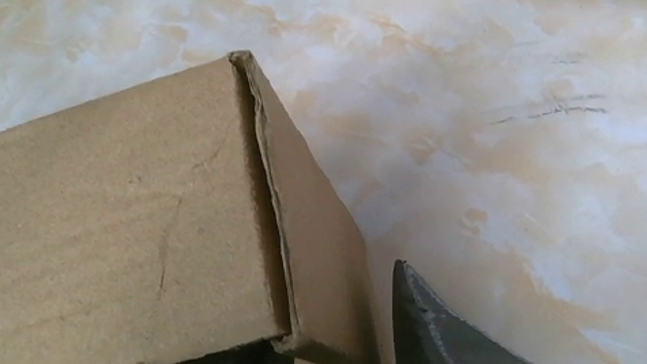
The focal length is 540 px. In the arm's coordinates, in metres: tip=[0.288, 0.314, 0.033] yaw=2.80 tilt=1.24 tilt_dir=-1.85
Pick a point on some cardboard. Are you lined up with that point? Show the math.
Cardboard: pixel (158, 224)
Spot straight below the gripper: (346, 277)
Gap right in the image ≈ -0.015 m
Gap up in the image ≈ -0.009 m, ignoring height (the point only appears above the landing spot because of the viewpoint)
Image right, in the arm's axes = (cos(yaw), sin(yaw)) = (cos(2.80), sin(2.80)) = (-0.942, 0.335)
Image up, in the arm's axes = (-sin(yaw), cos(yaw)) = (-0.335, -0.942)
Move = gap right × image right + gap up × image up = -0.015 × (-0.942, 0.335) + (-0.009) × (-0.335, -0.942) = (0.017, 0.003) m
Target = tip + move = (0.288, 0.314) + (0.017, 0.003) = (0.305, 0.317) m
Distance to move = √(0.017² + 0.003²) = 0.017 m
Lined up (within 0.02 m)? 0.017 < 0.02, so yes
